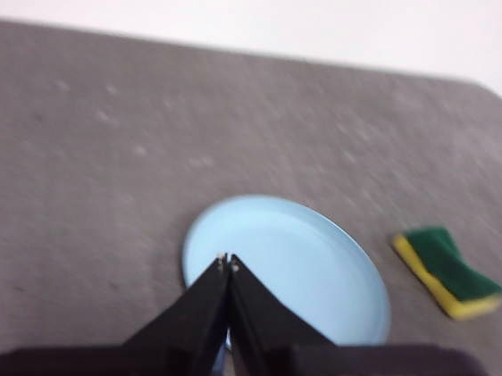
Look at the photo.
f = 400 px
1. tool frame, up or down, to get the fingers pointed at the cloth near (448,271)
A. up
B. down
B
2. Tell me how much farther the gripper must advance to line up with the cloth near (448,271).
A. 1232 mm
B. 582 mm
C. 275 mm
C
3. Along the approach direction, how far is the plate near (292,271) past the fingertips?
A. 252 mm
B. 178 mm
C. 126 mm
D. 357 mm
A
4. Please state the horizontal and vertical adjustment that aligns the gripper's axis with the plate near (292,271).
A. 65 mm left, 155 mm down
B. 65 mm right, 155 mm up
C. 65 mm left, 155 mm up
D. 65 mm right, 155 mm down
D
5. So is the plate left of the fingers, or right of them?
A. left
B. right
B
